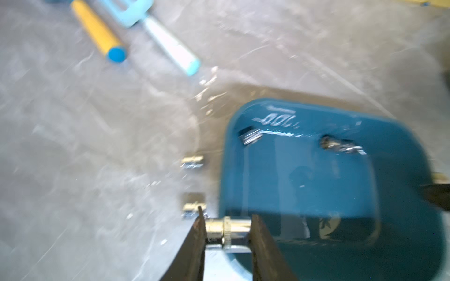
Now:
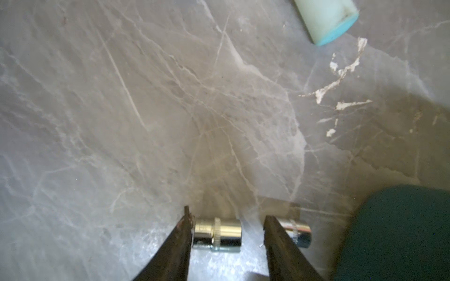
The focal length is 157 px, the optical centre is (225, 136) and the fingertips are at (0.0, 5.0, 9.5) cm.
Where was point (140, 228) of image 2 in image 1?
[116, 183]
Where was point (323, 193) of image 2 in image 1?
[213, 141]
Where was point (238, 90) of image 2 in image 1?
[156, 104]
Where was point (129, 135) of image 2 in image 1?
[103, 139]
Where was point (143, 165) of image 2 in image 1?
[113, 151]
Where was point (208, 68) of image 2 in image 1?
[140, 98]
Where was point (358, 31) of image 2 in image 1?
[212, 64]
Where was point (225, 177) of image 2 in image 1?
[158, 146]
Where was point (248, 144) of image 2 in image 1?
[167, 128]
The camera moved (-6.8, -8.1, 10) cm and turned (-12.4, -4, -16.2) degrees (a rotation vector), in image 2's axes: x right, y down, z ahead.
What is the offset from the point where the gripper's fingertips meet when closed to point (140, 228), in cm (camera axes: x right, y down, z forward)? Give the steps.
Match in image 1: (116, 183)
Lens distortion: small
With the camera's turn undone = (116, 183) rotated by (12.4, 4, 16.2) degrees = (130, 119)
Parallax in y = 119 − 228 = -109 px
Pixels from centre = 119 − 136 = -17 px
Depth = (focal length × move down − pixels from centre × move ahead) ÷ parallax = (157 × (-8.1) − (-17) × 10) ÷ (-109) = (-1271.7 − (-170)) ÷ (-109) = -1101.7 ÷ (-109) = 10.1 cm
Right of the camera ≈ -5.5 cm
Down from the camera ≈ 5.6 cm
From the fingertips = (right, down, depth) − fingertips = (-5.5, 5.6, 10.1) − (0.0, 5.0, 9.5) = (-5.5, 0.6, 0.6) cm
Between the fingers? no
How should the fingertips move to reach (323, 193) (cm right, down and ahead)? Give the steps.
Match in image 1: (213, 141)
Lens distortion: small
With the camera's turn undone = (213, 141) rotated by (12.4, 4, 16.2) degrees = (228, 105)
Parallax in x = 228 − 323 = -95 px
Pixels from centre = 228 − 225 = 3 px
Depth = (focal length × move right − pixels from centre × move ahead) ÷ parallax = (157 × (-6.8) − 3 × 10) ÷ (-95) = (-1067.6 − 30) ÷ (-95) = -1097.6 ÷ (-95) = 11.6 cm
Right of the camera ≈ 7.2 cm
Down from the camera ≈ 3.9 cm
From the fingertips = (right, down, depth) − fingertips = (7.2, 3.9, 11.6) − (0.0, 5.0, 9.5) = (7.2, -1.1, 2.1) cm
Between the fingers? no
